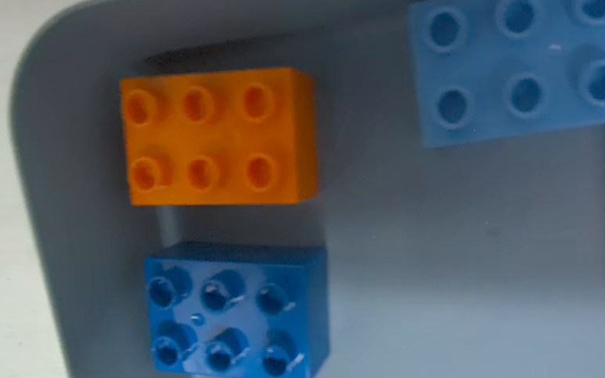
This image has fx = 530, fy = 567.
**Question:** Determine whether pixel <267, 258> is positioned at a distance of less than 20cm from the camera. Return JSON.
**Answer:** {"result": true}

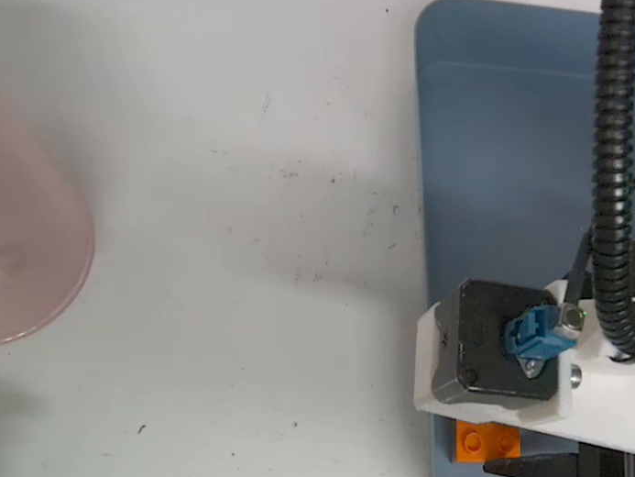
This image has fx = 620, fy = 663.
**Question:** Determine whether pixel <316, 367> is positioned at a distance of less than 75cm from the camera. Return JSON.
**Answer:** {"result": true}

